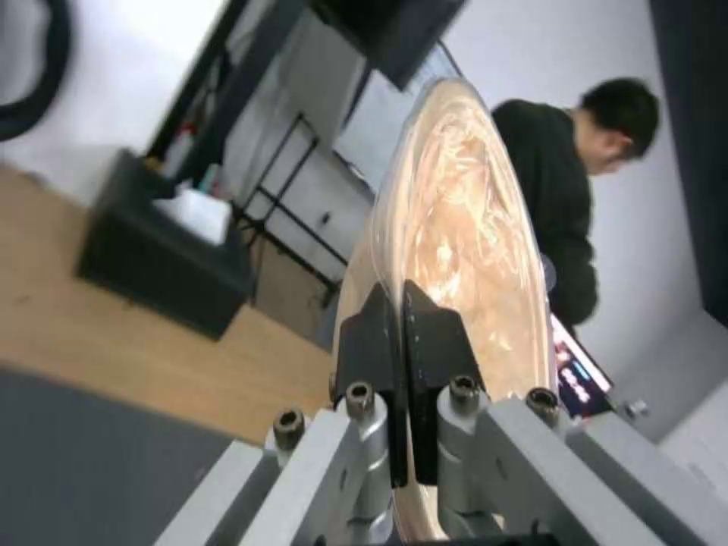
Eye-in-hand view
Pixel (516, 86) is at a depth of 266.8 cm.
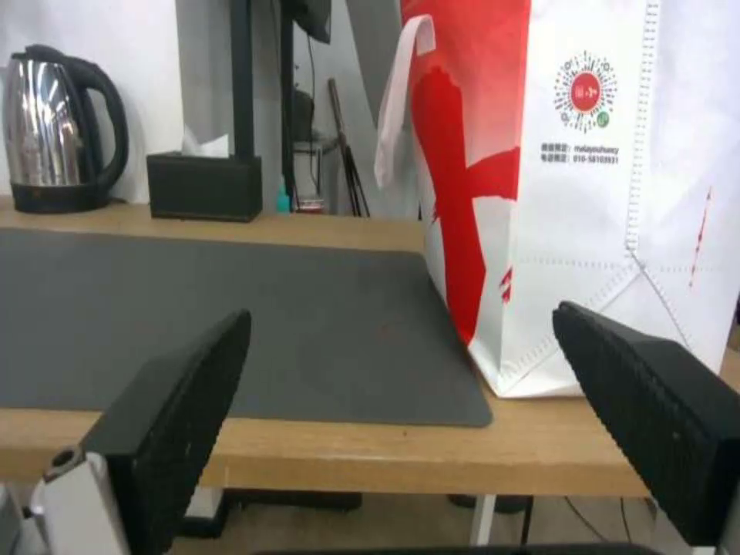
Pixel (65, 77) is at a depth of 73.0 cm.
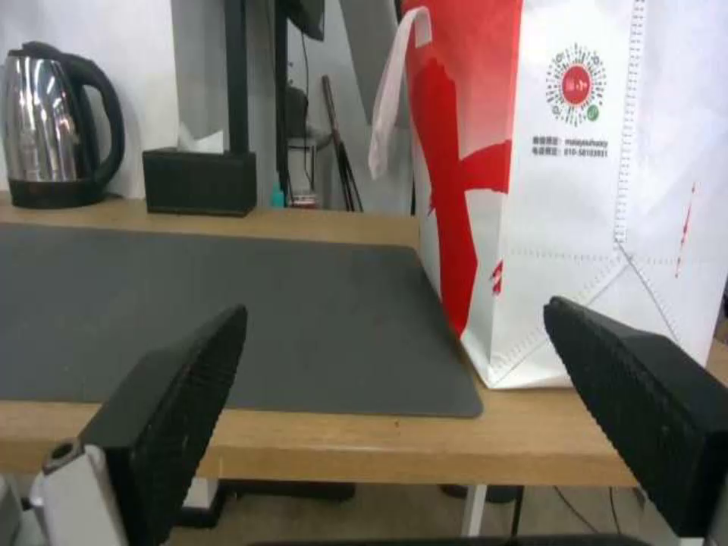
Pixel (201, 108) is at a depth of 92.3 cm.
